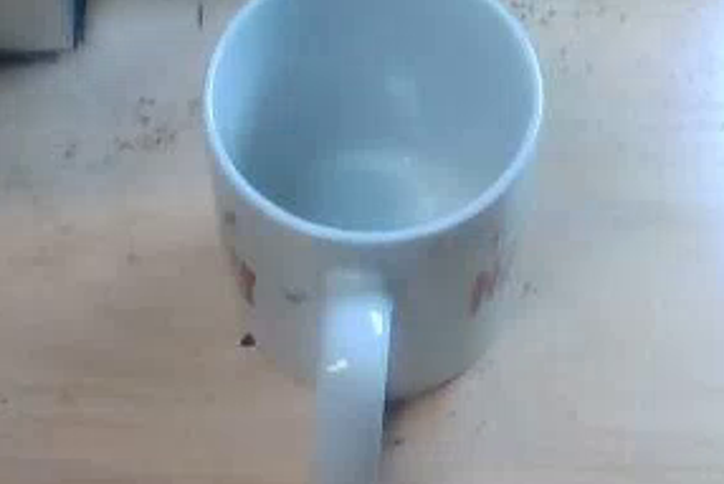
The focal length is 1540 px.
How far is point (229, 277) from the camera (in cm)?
45.4
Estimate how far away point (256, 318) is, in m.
0.417
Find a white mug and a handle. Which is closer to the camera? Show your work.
White mug: at (370, 84), depth ~ 42.6 cm
Handle: at (355, 330), depth ~ 35.2 cm
Compare the depths: 35.2 < 42.6
Closer to the camera: handle
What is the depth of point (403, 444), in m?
0.428
